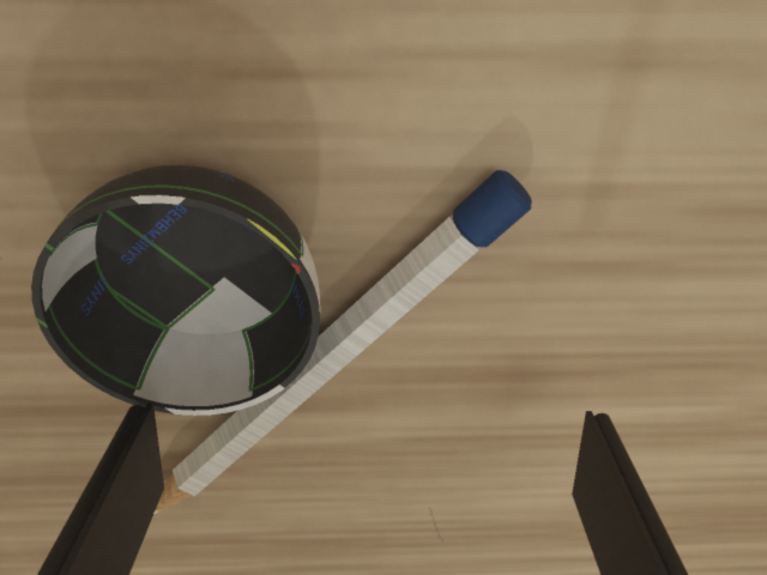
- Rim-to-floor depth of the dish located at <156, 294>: 1.9 centimetres
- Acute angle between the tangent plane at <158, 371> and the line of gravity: 10 degrees
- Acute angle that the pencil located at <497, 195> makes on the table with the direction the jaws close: 49 degrees
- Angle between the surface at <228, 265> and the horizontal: 0 degrees
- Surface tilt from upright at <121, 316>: 27 degrees
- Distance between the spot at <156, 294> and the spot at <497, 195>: 7.5 centimetres
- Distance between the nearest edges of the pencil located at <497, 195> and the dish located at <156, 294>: 0.8 centimetres
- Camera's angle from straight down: 37 degrees
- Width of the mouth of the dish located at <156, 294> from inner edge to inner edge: 4.9 centimetres
